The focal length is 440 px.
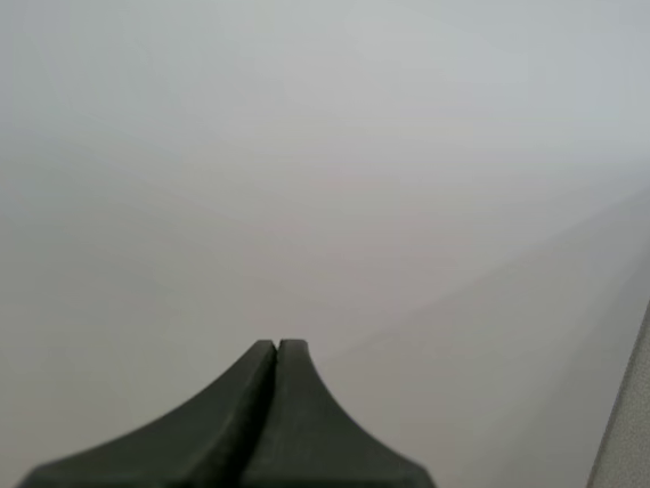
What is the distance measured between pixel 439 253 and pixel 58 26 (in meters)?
0.40

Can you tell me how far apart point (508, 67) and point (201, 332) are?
0.40m

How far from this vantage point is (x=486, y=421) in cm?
50.7

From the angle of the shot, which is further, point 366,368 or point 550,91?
point 366,368

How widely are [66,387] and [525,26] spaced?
1.889 ft

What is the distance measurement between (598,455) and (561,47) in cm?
47.3

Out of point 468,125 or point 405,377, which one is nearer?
point 468,125

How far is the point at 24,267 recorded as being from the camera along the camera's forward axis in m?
0.42

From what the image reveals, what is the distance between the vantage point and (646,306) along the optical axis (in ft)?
1.59

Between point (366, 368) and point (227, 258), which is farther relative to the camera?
point (366, 368)

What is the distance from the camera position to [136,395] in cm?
46.9

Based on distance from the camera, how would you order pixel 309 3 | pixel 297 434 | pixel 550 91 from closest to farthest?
pixel 297 434 < pixel 309 3 < pixel 550 91

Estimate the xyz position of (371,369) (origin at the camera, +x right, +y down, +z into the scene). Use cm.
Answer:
(5.0, 13.7, 48.0)

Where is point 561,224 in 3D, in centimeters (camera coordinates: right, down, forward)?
(24.5, -2.1, 45.2)

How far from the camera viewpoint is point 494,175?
1.424 feet

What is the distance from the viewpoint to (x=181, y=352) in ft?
1.51

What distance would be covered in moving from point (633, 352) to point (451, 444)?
0.769 feet

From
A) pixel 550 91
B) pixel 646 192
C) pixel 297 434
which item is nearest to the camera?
pixel 297 434

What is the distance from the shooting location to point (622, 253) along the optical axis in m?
0.47

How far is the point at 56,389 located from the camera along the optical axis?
0.46 m

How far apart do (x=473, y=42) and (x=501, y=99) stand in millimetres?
59

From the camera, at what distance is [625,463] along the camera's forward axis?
0.50 metres

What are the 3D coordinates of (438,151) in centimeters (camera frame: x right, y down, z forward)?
(11.0, -9.0, 42.4)
